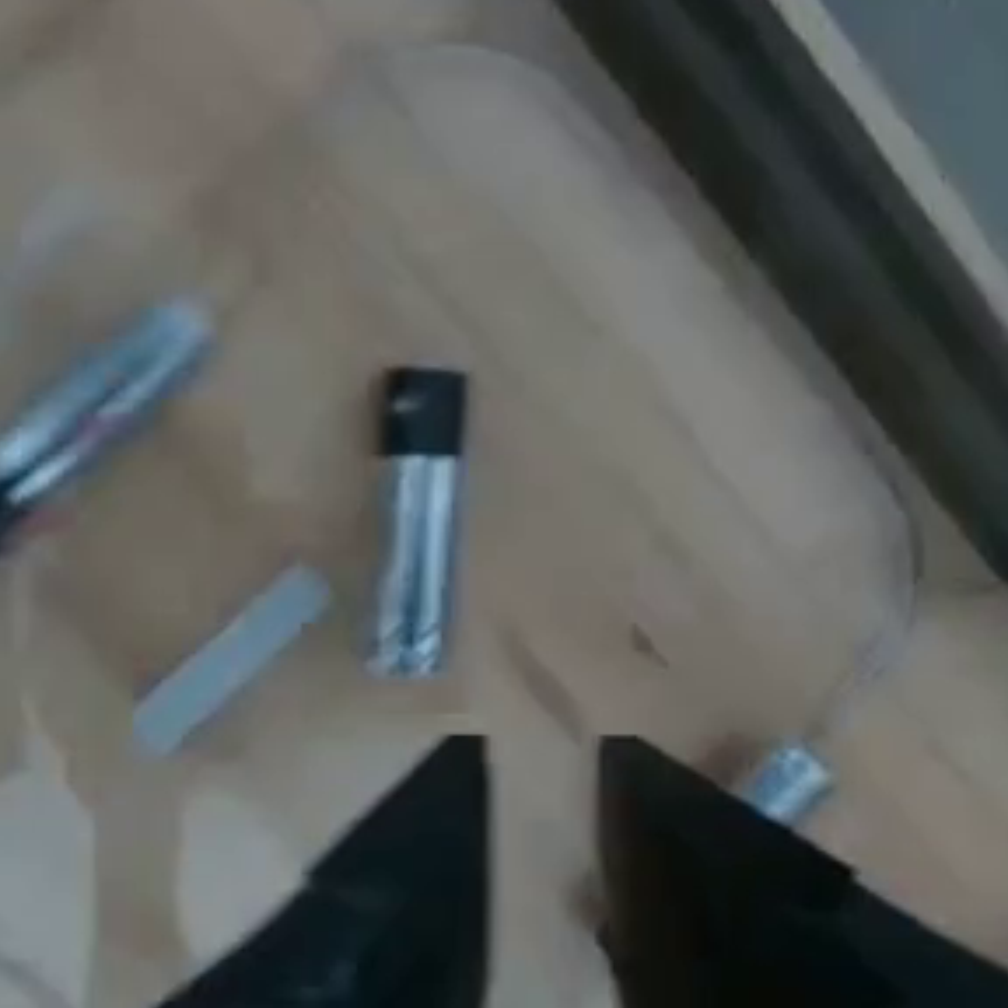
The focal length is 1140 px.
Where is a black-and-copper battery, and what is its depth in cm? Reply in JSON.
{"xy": [425, 393], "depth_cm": 18.7}
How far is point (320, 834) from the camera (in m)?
0.199
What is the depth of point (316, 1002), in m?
0.059
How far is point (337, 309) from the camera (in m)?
0.193
